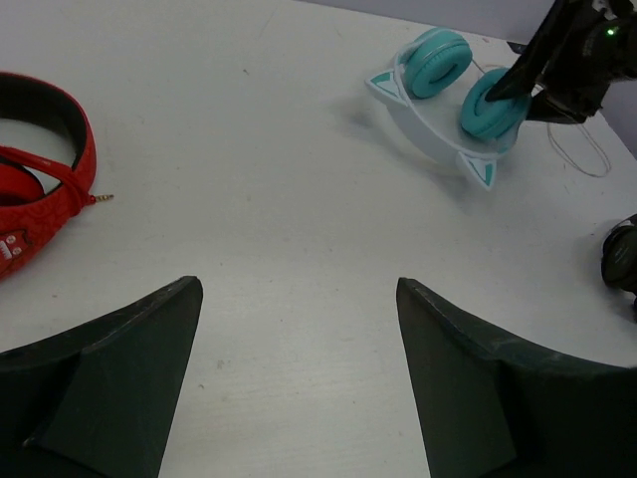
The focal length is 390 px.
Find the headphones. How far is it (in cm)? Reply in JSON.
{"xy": [34, 214], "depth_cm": 24.2}
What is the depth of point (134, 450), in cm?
10.0
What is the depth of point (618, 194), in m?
0.534
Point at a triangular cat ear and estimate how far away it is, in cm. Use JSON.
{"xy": [383, 87], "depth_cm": 43.1}
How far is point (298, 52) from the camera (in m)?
0.494
